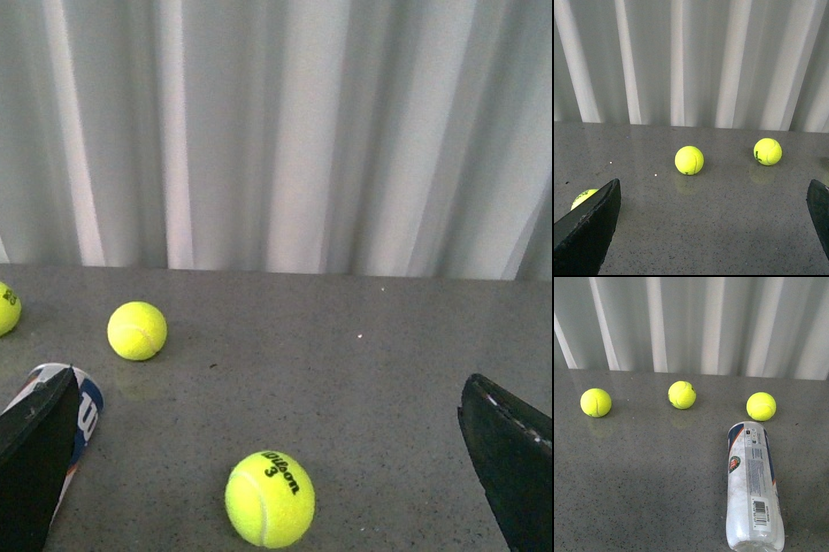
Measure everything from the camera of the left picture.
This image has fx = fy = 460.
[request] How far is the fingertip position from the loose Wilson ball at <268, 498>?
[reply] 0.262 m.
